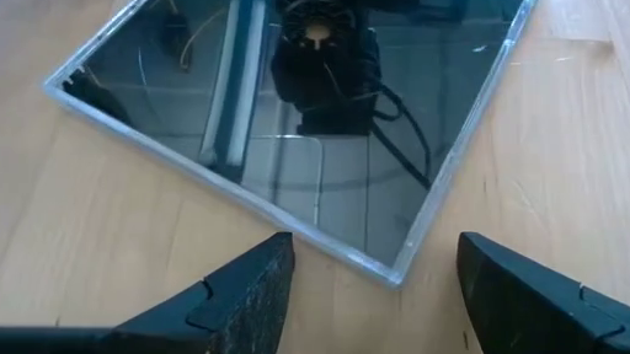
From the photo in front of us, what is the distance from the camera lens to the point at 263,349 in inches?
3.20

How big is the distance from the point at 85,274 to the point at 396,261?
0.087 metres

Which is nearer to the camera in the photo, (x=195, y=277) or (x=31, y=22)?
(x=195, y=277)

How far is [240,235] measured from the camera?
0.115 meters

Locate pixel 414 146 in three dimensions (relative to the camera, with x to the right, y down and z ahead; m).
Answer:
(0.031, -0.009, 0.123)

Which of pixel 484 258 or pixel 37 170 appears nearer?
pixel 484 258

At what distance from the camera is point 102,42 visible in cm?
14.7

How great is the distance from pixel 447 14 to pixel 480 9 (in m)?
0.013

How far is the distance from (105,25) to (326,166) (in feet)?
0.336

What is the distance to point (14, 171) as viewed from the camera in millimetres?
127

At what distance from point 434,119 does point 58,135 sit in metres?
0.122

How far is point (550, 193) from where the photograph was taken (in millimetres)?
116

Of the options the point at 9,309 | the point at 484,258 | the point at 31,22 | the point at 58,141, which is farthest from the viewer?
the point at 31,22

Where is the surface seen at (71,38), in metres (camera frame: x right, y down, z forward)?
(-0.090, -0.051, 0.149)

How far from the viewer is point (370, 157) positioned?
0.401 ft

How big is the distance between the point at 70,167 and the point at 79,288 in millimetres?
39

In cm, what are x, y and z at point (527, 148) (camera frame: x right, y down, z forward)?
(6.7, -0.9, 12.2)

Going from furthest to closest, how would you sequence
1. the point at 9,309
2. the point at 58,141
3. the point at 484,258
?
1. the point at 58,141
2. the point at 9,309
3. the point at 484,258

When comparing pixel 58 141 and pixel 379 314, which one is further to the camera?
pixel 58 141

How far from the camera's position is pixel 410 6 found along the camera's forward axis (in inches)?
5.79

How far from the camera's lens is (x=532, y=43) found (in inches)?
5.48

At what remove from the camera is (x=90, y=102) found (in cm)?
13.6

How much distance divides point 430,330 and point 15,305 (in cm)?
11.2
